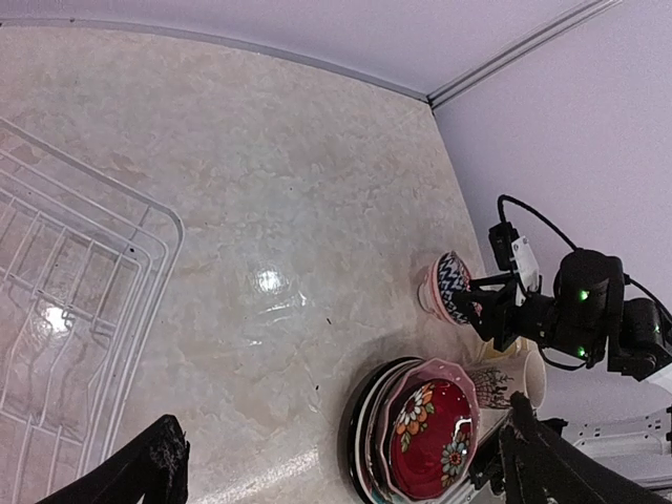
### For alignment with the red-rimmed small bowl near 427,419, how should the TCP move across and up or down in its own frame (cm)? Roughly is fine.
right 11 cm, down 29 cm

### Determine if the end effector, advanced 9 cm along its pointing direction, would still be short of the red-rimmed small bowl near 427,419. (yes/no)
yes

